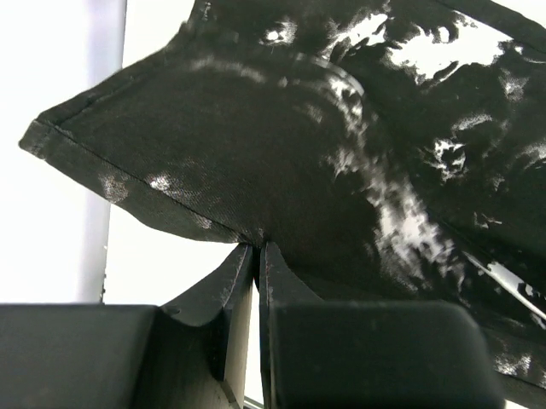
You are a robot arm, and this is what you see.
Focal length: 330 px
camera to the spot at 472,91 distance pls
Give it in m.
about 0.265 m
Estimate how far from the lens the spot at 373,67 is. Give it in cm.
about 28.0 cm
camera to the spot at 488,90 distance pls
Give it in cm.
about 26.1 cm
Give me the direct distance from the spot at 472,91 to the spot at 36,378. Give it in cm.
about 31.9 cm
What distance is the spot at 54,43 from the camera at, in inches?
about 11.7 in
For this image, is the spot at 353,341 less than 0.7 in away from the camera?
no
